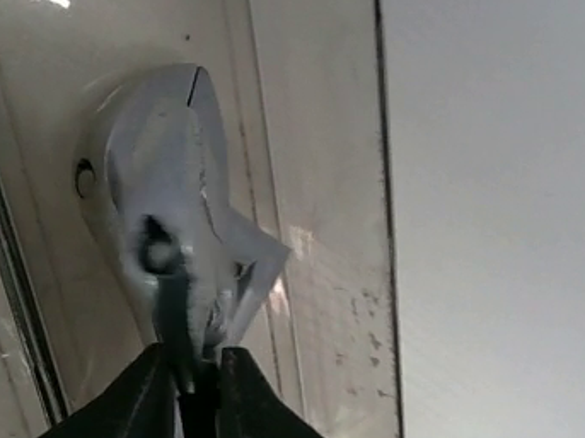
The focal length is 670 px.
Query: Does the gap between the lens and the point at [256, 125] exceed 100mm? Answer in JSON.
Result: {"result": true}
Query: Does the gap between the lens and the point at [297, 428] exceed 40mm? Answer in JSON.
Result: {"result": true}
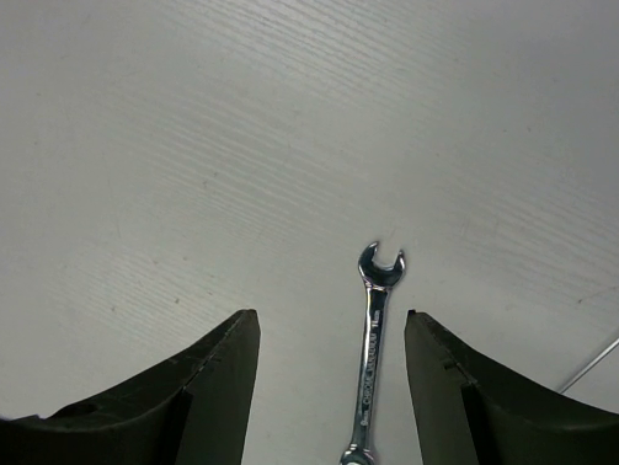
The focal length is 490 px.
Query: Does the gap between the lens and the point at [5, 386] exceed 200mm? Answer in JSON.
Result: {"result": true}
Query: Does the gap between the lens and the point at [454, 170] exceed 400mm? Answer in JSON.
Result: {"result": false}
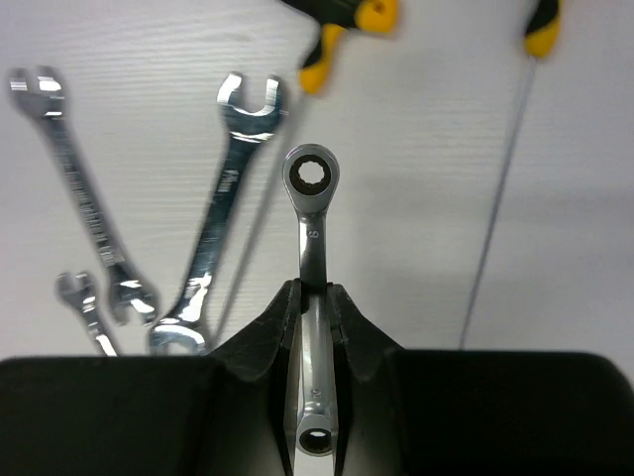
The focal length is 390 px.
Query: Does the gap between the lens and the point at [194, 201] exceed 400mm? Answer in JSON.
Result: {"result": false}
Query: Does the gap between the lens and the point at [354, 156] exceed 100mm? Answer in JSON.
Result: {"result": true}
